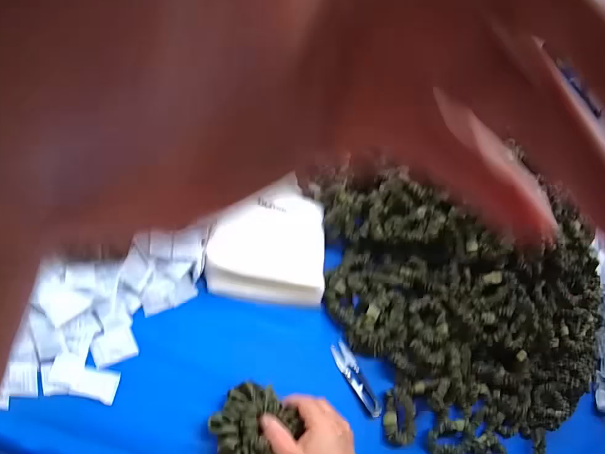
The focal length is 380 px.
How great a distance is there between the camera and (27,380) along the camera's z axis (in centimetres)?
27.8

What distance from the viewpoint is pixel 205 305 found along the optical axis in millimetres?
418

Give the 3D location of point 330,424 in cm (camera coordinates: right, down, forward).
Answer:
(3.4, 18.1, 31.8)

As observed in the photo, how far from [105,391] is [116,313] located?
0.088 m

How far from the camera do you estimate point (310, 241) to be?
47.6 cm

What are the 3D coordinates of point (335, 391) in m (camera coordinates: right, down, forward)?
(0.045, 0.189, 0.412)

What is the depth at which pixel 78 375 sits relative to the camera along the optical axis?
308 mm

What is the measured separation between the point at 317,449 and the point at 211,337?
172 mm

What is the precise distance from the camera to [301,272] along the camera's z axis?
0.452m

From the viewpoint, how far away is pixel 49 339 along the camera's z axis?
0.303 meters

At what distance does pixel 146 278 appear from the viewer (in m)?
0.390

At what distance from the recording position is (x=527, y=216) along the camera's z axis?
0.381 feet

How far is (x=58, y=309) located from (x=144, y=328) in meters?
0.096

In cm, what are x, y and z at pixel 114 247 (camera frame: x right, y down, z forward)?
(-19.4, 2.0, 35.9)

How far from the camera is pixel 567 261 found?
0.487 meters
